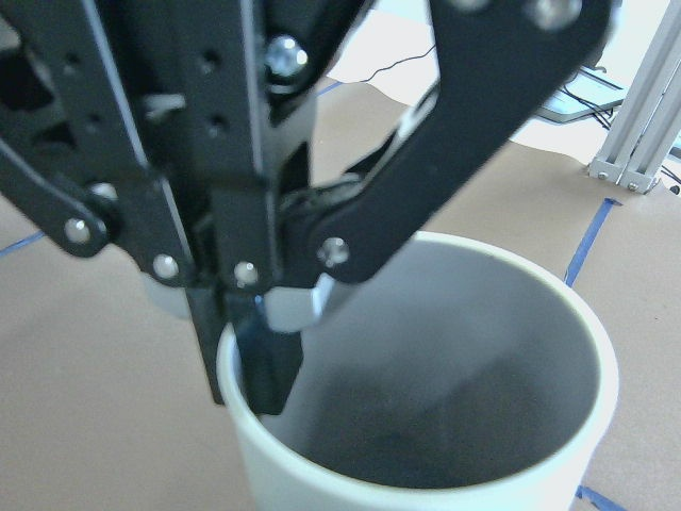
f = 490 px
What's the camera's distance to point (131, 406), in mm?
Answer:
321 millimeters
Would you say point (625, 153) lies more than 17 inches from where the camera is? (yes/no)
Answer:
Yes
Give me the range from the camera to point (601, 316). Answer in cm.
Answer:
41.1 centimeters
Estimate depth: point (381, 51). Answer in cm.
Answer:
113.1 centimeters
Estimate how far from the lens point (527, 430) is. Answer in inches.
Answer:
5.4 inches
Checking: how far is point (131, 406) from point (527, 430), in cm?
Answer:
26.8 centimeters
